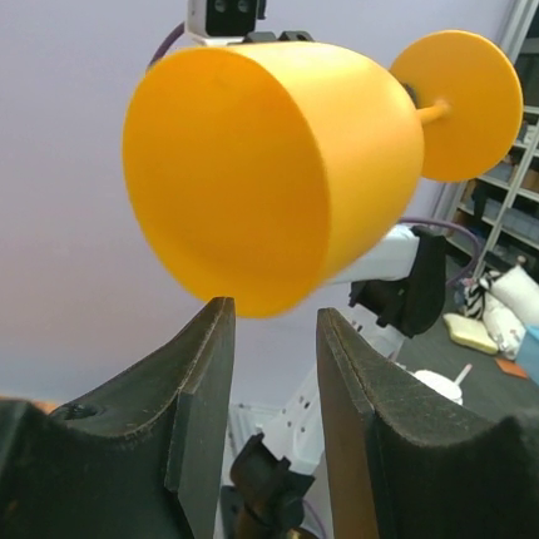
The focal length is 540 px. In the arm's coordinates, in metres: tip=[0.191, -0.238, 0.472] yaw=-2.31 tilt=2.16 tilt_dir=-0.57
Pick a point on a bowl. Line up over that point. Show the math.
Bowl: at (273, 176)
Where the gripper would land: (272, 310)
Gap right in the picture ≈ -0.009 m
Gap up in the picture ≈ 0.000 m
Picture right, in the arm's axes = (cos(yaw), sin(yaw)) = (cos(-2.31), sin(-2.31)) = (-0.674, -0.739)
Picture up, in the arm's axes = (-sin(yaw), cos(yaw)) = (0.739, -0.674)
Move = gap right · picture right + gap up · picture up = -0.009 · (-0.674, -0.739) + 0.000 · (0.739, -0.674) = (0.006, 0.007) m
Target = tip + move = (0.191, -0.238) + (0.006, 0.007) = (0.197, -0.231) m
Distance to move = √(0.006² + 0.007²) = 0.009 m
Lined up before moving (within 0.02 m)? 0.009 < 0.02, so yes
